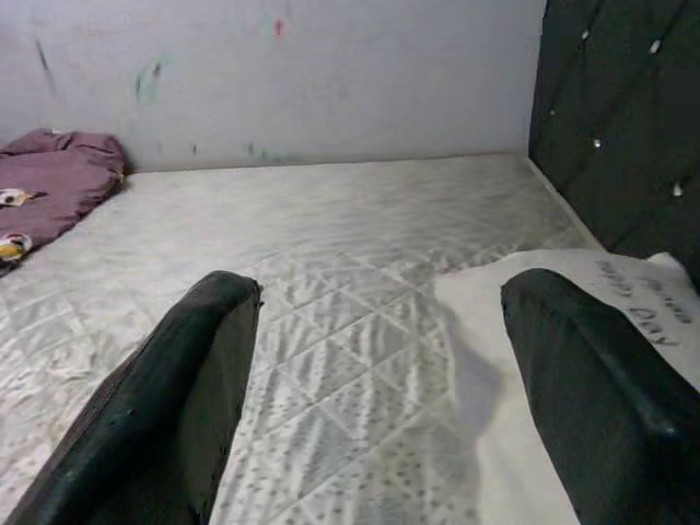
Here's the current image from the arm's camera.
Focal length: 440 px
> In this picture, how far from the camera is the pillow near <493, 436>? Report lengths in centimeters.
38.6
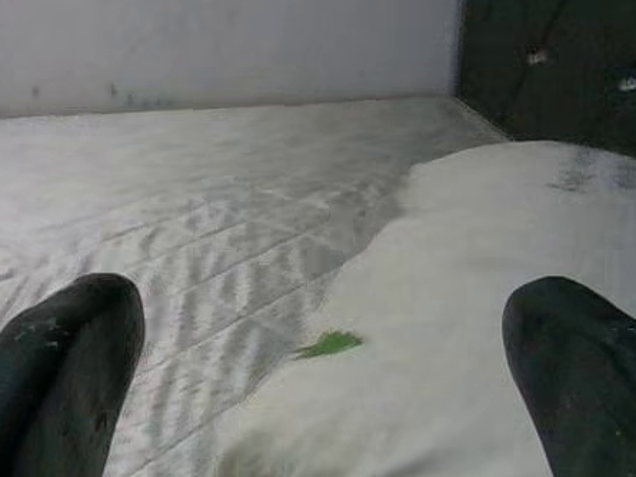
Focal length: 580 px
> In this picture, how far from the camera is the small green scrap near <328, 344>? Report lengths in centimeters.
38.1
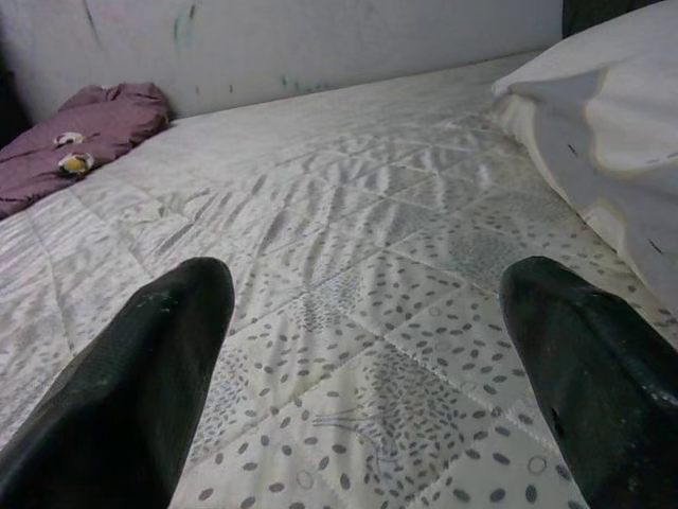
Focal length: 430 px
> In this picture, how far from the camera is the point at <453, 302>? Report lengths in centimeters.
35.3
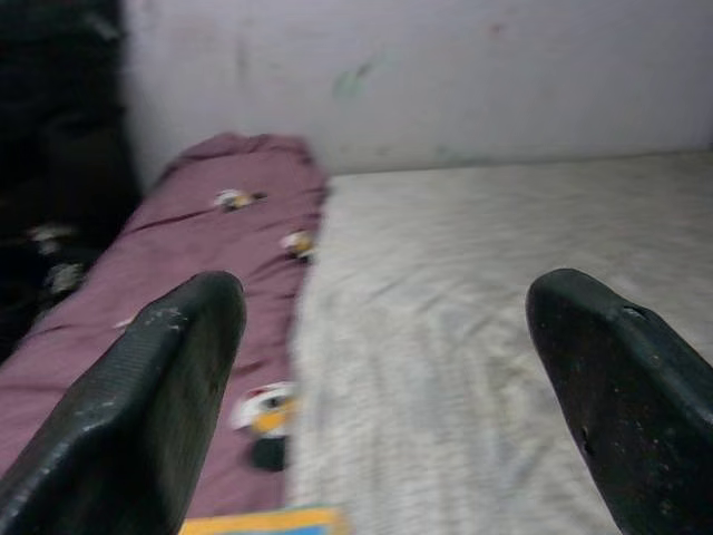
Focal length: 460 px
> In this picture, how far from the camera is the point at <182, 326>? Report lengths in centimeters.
7.1
